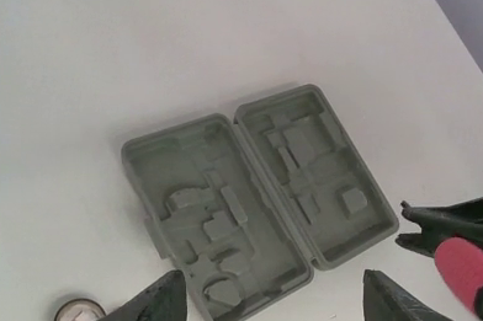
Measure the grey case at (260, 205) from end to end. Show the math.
True span ≈ 20.2 cm
Edge pixels: (208, 115), (306, 283)
Apparent span = √((306 - 208)² + (283 - 115)²) = 194 px
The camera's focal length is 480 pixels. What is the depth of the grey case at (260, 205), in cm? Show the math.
Distance from the camera = focal length × true span / apparent span = 480 × 20.2 / 194 = 50.0 cm
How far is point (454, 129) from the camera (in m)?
0.675
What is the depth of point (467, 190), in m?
0.646
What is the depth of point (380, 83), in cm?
64.9
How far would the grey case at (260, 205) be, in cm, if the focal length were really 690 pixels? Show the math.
Distance from the camera = focal length × true span / apparent span = 690 × 20.2 / 194 = 71.8 cm
